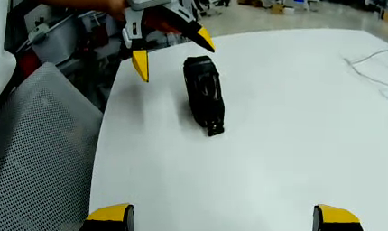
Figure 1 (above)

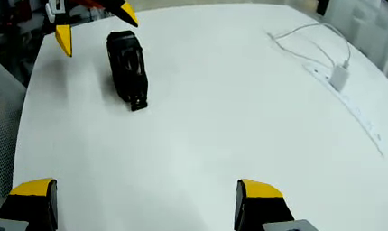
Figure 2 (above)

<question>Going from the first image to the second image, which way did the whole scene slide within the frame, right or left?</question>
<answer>left</answer>
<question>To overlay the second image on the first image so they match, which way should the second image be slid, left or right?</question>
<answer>right</answer>
